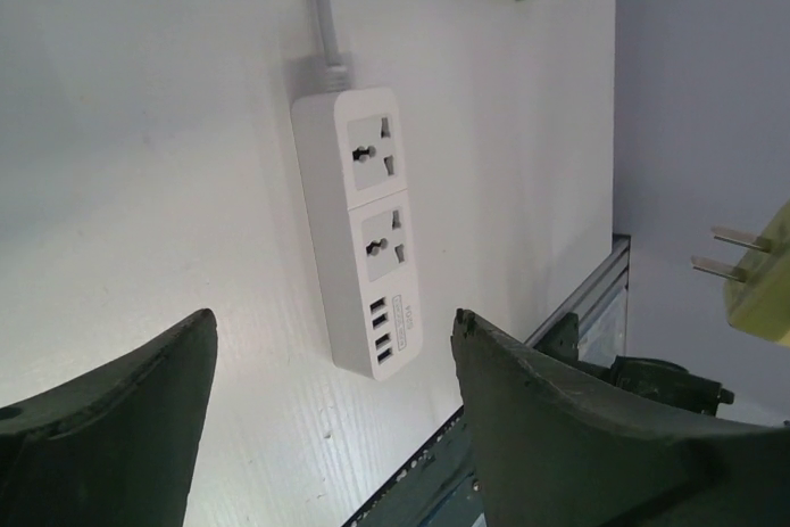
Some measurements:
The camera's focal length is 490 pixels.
Operator: Scanning the photo from left to right, which object comes up first: the plug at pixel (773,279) or the white power strip?
Robot: the white power strip
Operator: A list sorted from nearest to farthest from the camera puts the white power strip before the plug. Is that order correct or wrong?
Robot: wrong
Operator: To increase the gap between the plug and the white power strip by moving only the plug, do I sweep it left or right in the image?
Robot: right
Operator: Discarding the one that sits lower in the picture, which of the plug or the white power strip is kept?
Robot: the white power strip
Operator: Which would a lidar pulse from the camera bounce back from later: the white power strip or the plug?
Robot: the white power strip
